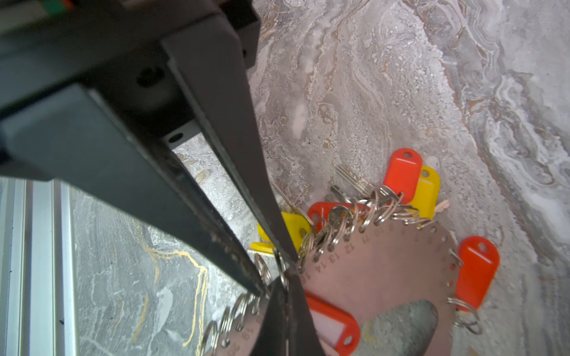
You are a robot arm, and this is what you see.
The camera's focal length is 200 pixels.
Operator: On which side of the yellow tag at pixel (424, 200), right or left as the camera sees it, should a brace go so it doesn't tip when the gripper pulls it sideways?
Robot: left
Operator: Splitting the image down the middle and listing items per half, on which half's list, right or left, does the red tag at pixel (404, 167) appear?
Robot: right
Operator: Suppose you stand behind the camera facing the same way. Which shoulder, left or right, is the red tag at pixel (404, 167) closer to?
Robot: right
